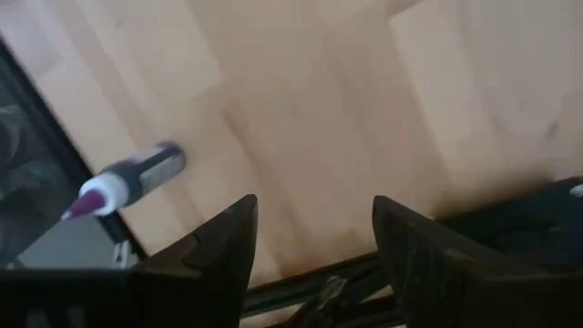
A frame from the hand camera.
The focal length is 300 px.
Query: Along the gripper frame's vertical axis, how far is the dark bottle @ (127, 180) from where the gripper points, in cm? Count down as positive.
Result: 3.0
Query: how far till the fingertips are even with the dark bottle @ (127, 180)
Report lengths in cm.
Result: 10.0
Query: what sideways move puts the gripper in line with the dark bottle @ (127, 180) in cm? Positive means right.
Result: -12.8
